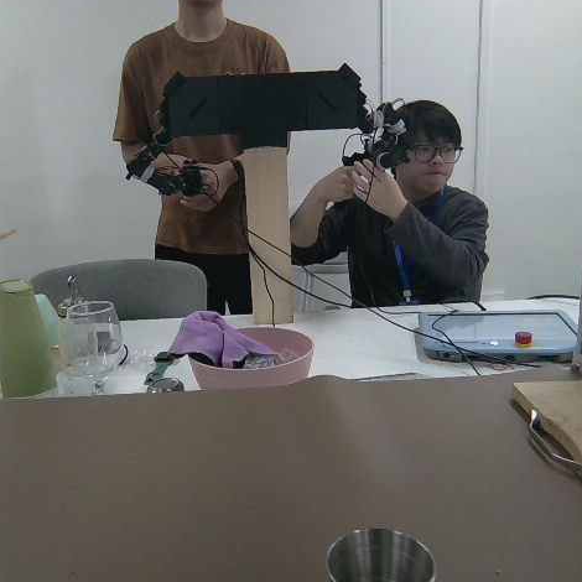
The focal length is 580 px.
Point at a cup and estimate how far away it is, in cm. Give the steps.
Location: (370, 554)
Opposite edges: (327, 555), (431, 555)
Apparent size = 431 - 327 = 104 px
Actual size ≈ 7.0 cm
Depth = focal length · actual size / apparent size = 580 · 7.0 / 104 = 39.0 cm
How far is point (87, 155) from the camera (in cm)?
247.2
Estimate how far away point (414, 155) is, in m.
1.422
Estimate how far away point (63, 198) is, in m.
2.514
